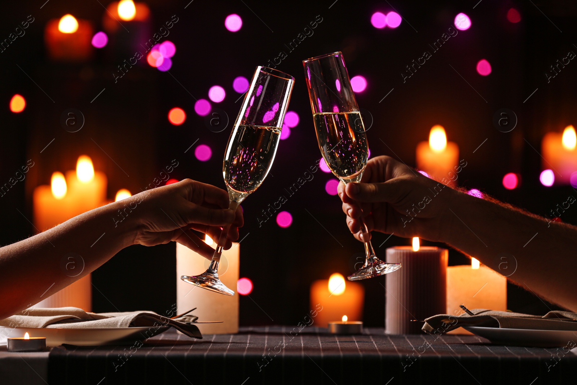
Operator: What depth does the camera see the champagne flute located at x=250, y=152 at? Reply in plain English.
Robot: 75.0 cm from the camera.
Operator: Estimate the camera's range to the glass base located at x=374, y=271. Reply in plain English.
Robot: The glass base located at x=374, y=271 sits about 75.5 cm away.
Operator: The spot at x=7, y=113 — depth? Reply in plain English.
Robot: Estimated at 113.9 cm.
Operator: What's the camera depth reading for the glass stem located at x=221, y=243? Reply in plain English.
Robot: Somewhere near 77.7 cm.
Operator: Where along the depth axis is the spot at x=355, y=127, counting from the camera? Reply in plain English.
Robot: About 75.8 cm from the camera.
Operator: Nearer to camera: the spot at x=69, y=109, or the burning candle located at x=415, y=287? Reply in plain English.
Robot: I'd say the burning candle located at x=415, y=287.
Operator: What's the camera's distance to the spot at x=14, y=47? Reply in plain English.
Robot: That's 113.9 cm.
